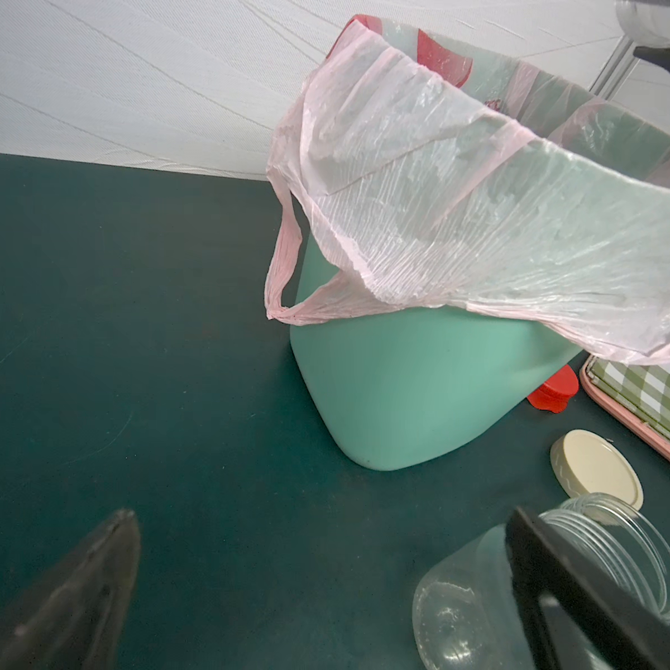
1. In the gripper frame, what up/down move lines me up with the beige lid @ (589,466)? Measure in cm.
Move the gripper 19.4 cm down.
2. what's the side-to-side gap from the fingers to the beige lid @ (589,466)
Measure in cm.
26.3 cm to the right.
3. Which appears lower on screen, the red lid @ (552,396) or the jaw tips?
The jaw tips are lower in the picture.
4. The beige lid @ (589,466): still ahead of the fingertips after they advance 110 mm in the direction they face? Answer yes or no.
yes
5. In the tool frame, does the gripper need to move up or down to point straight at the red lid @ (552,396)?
It's down in the gripper's frame.
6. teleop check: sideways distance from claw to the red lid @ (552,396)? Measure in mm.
258 mm to the right, more or less.
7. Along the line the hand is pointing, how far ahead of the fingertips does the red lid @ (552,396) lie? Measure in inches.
10.9 in ahead.
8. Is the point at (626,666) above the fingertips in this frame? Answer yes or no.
No.
